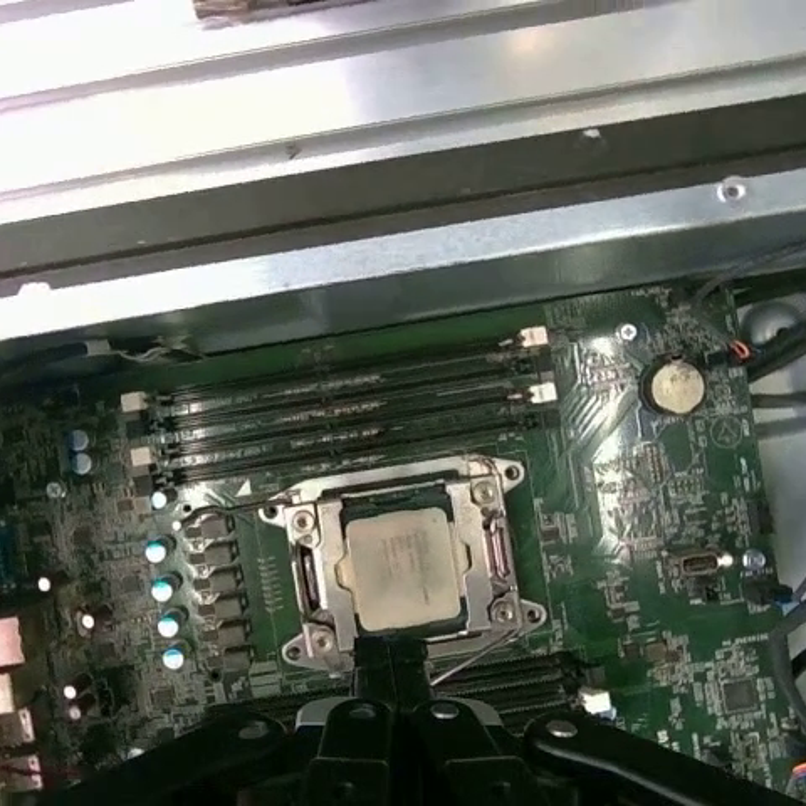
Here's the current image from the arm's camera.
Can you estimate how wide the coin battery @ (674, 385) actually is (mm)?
24 mm
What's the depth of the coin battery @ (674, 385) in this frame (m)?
0.250 m
